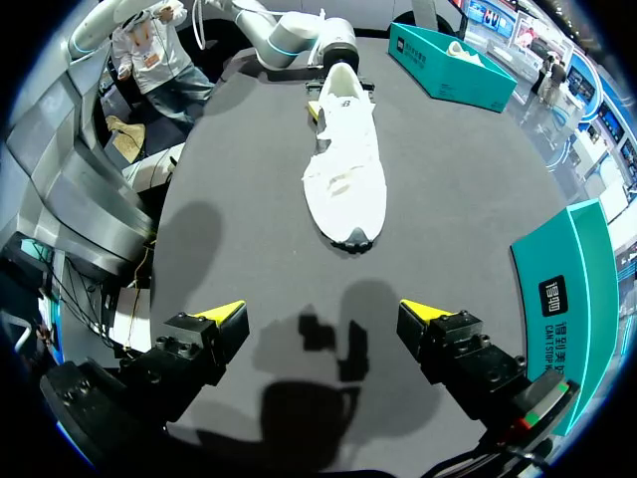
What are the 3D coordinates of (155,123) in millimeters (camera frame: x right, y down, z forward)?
(-2063, -1297, 1739)

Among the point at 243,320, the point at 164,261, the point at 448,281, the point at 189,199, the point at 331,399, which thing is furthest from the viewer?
the point at 189,199

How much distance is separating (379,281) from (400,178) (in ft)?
0.55

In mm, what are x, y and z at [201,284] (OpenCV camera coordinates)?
(-173, 79, 258)

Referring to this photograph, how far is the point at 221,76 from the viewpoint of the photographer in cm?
54.1

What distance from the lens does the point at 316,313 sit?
240 millimetres

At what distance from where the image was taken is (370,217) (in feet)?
0.76

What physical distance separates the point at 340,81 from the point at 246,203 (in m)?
0.25

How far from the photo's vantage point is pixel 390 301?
24.1 cm

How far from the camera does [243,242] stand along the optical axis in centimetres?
28.2

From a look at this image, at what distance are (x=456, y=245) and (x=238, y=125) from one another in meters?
0.47

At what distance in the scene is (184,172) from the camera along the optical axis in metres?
0.35

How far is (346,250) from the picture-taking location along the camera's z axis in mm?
271

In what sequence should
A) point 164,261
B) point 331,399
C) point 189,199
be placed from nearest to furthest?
1. point 331,399
2. point 164,261
3. point 189,199

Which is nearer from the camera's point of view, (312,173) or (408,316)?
(408,316)

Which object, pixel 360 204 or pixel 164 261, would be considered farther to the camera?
pixel 164 261

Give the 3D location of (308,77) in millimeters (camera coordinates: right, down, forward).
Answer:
(-41, -416, 469)

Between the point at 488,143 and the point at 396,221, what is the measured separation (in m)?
0.35

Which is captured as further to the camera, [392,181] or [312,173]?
[392,181]

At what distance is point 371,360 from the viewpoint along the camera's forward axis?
0.693ft

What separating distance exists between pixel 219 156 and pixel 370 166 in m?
0.29

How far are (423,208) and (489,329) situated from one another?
0.21m

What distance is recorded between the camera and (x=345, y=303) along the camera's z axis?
24.3 cm
